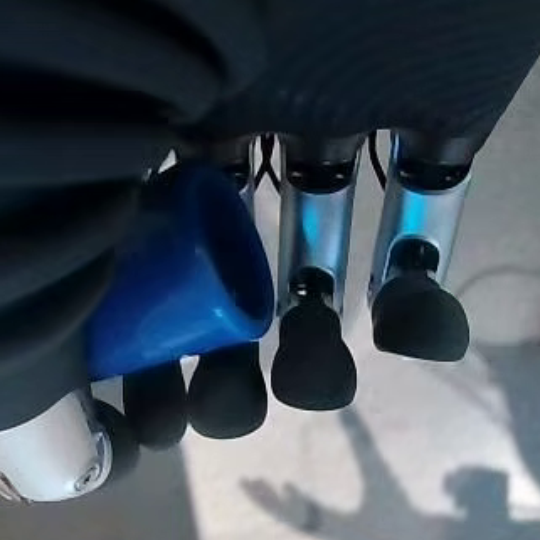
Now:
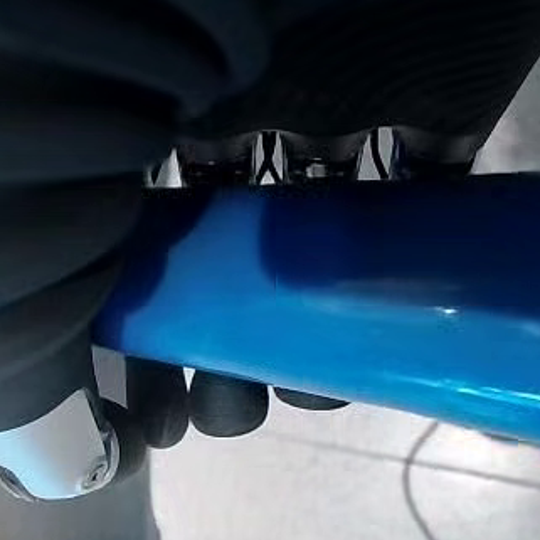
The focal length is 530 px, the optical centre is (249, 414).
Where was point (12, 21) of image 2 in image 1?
on the gripper
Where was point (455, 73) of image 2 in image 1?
on the gripper
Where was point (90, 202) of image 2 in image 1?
on the gripper
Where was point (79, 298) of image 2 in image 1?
on the gripper
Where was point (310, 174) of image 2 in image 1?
on the gripper
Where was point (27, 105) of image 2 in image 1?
on the gripper
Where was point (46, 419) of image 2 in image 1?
on the gripper
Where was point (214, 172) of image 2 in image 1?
on the gripper
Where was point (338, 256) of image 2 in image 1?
moved
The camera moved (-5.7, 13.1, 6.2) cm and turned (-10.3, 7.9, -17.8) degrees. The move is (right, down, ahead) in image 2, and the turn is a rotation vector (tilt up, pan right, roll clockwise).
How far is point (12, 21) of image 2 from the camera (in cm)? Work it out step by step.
Match in image 1: it moves with the camera, so can't triangulate
Depth ≈ 4.0 cm
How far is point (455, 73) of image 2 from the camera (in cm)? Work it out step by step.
Match in image 1: it moves with the camera, so can't triangulate
Depth ≈ 7.2 cm
